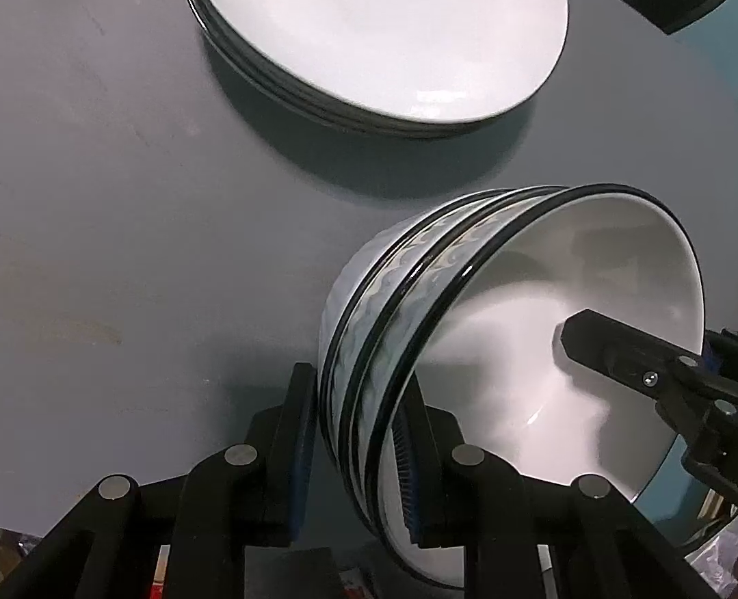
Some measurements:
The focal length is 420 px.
How far away from the viewer does the grey table at <46, 216> sit?
Answer:
13.1 cm
